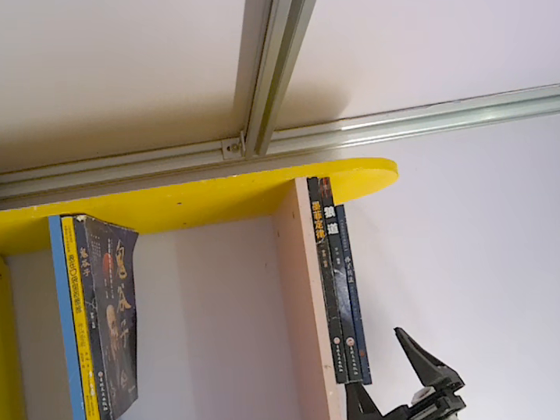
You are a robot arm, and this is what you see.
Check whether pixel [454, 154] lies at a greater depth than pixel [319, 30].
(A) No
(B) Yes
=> B
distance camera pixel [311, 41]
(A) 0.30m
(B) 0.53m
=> B
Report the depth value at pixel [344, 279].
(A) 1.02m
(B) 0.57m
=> B
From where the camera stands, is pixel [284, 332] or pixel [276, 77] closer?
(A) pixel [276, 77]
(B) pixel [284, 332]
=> A
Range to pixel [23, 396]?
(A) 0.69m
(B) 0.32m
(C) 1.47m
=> A
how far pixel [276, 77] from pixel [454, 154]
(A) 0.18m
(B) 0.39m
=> B
